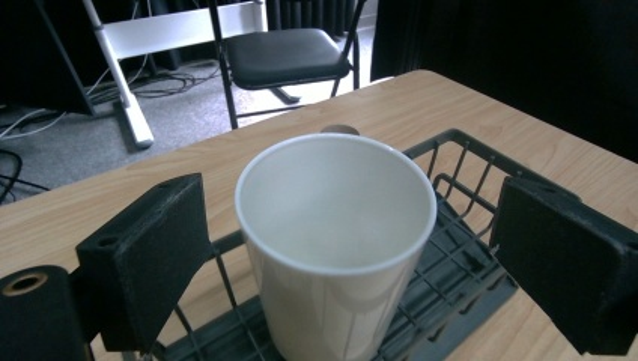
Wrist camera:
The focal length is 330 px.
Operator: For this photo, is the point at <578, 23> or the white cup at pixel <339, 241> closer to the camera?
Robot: The white cup at pixel <339, 241>
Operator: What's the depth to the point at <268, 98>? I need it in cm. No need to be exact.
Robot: 165 cm
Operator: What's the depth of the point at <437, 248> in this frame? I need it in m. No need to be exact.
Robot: 0.24 m
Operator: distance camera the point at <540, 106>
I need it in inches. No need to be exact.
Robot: 44 in
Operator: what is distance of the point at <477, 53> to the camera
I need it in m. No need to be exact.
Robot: 1.23 m
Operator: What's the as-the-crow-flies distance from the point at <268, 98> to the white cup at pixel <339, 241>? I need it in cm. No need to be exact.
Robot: 157 cm
